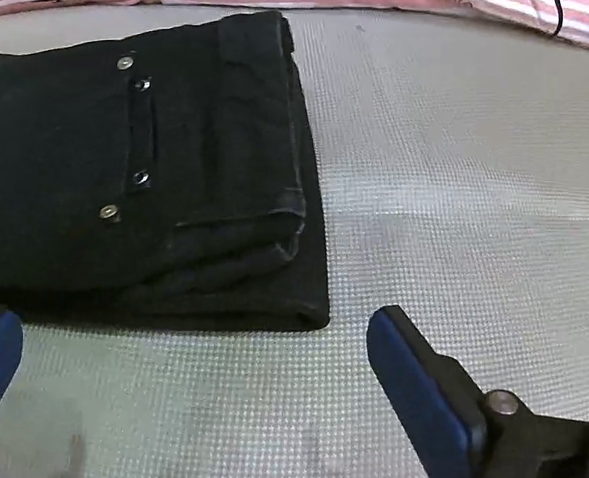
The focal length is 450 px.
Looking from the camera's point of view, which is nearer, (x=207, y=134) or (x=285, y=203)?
(x=285, y=203)

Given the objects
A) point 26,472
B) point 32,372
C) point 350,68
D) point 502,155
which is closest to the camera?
point 26,472

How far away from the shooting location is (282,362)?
21.0 cm

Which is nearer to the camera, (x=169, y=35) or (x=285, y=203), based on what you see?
(x=285, y=203)

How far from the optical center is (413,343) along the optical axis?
10.1cm

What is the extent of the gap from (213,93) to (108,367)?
0.158m

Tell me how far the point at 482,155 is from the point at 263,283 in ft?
0.658

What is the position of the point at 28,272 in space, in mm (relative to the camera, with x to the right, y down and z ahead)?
(-127, 19, 189)

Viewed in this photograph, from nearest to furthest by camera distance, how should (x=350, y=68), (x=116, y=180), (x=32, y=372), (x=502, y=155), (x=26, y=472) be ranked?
(x=26, y=472), (x=32, y=372), (x=116, y=180), (x=502, y=155), (x=350, y=68)

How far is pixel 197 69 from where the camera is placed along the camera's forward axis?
0.798ft

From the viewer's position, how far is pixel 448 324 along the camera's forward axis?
8.92 inches

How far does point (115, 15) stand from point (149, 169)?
0.284 metres

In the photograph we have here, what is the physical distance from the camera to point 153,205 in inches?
8.42

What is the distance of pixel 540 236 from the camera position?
265 mm

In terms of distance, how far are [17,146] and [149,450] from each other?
0.198m

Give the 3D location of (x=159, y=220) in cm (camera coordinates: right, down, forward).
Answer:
(-6.4, -0.9, 20.7)

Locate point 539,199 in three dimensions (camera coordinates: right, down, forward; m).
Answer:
(0.177, -0.021, 0.284)

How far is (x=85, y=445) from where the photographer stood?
17.4 cm

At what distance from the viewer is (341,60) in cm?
36.6

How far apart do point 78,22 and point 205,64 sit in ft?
0.858

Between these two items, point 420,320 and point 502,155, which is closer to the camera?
point 420,320

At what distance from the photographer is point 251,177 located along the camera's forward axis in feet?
0.686

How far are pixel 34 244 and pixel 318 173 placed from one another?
0.166 metres
